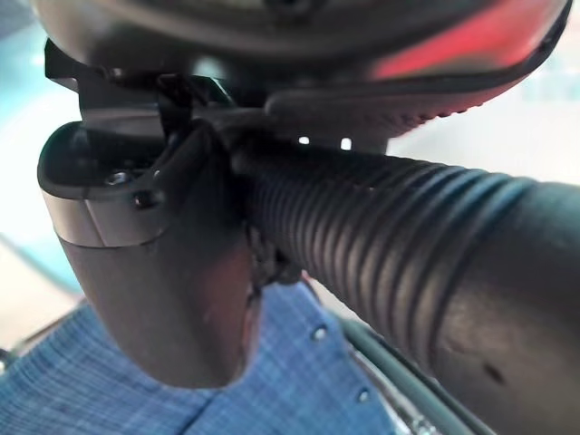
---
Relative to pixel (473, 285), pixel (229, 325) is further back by 3.7 cm.
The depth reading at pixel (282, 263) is 9.0 cm.
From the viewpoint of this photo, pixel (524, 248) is 3.9 cm away.
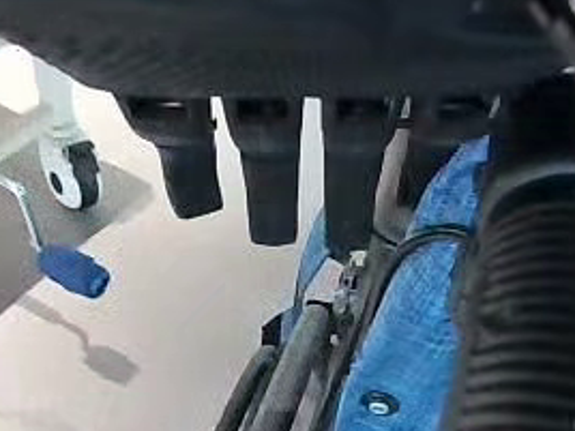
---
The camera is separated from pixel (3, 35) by 7.3 cm.
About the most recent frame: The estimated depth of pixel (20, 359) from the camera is 77.2 cm.
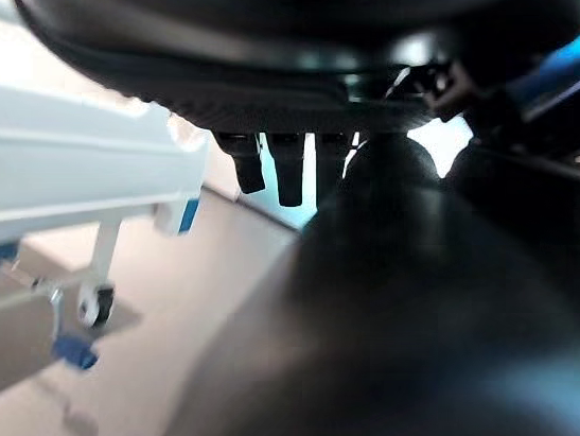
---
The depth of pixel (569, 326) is 5.2 cm.
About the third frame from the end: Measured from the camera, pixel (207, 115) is 6.6 cm away.
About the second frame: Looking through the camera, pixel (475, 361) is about 6.1 cm away.
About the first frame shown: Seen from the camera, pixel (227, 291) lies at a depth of 7.6 cm.
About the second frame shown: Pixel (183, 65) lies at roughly 7.8 cm from the camera.
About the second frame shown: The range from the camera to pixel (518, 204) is 7.4 cm.
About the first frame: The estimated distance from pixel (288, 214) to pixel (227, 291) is 2.8 cm.
